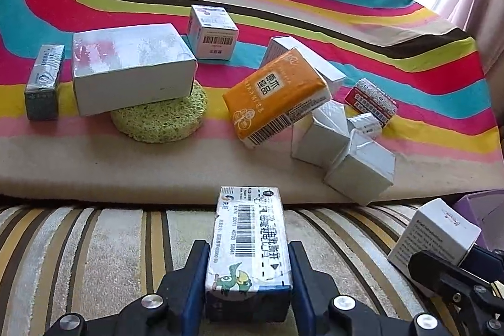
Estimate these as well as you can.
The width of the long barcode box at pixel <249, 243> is 29 millimeters.
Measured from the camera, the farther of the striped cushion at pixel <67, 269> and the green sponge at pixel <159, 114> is the green sponge.
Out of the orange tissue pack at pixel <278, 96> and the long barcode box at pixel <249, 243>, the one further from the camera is the orange tissue pack.
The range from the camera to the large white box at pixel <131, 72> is 165 millimeters.
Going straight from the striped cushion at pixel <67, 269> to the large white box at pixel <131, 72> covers 125 millimeters.
